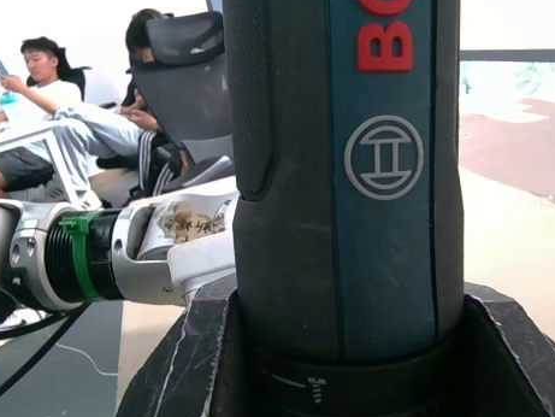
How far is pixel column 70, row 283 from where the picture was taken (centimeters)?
28.5
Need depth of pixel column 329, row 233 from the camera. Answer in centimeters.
6.4
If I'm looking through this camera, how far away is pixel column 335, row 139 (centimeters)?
6.2
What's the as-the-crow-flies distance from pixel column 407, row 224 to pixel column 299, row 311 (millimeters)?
20
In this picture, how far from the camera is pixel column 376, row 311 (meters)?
0.065
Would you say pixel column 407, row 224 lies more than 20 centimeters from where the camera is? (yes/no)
no
